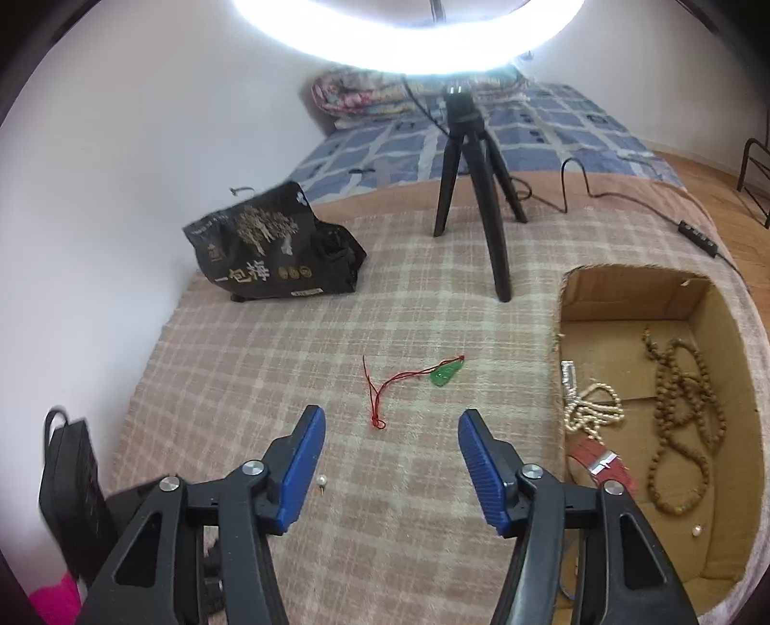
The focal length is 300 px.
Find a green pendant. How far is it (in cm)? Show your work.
Position in the image: (442, 374)
Opposite edges: (432, 382), (463, 362)
Span in pixels = √((463 − 432)² + (382 − 362)²) = 37 px
Real span ≈ 3.2 cm
Distance = focal length × real span ÷ span in pixels = 300 × 3.2 ÷ 37 = 25.9 cm
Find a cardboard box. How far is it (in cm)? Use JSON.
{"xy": [608, 302], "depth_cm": 20.3}
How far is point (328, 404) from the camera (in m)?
0.27
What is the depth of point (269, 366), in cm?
32.4
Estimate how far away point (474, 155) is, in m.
0.21
